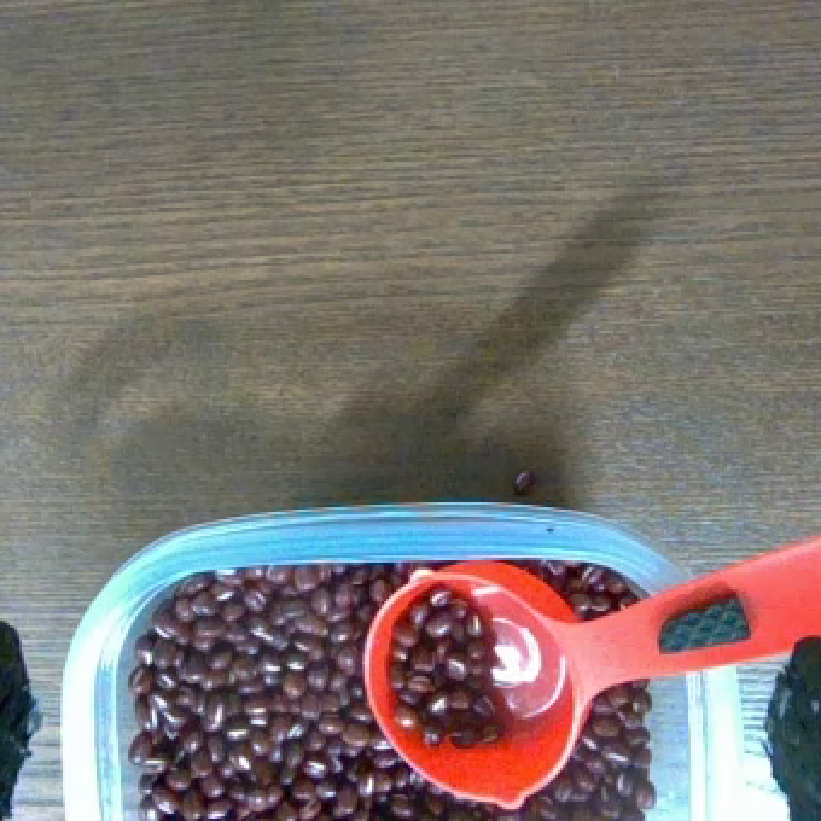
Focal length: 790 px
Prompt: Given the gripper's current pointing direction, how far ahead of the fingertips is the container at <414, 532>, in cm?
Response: 8.3 cm

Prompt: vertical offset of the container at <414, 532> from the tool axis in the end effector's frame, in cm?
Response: 3.8 cm down

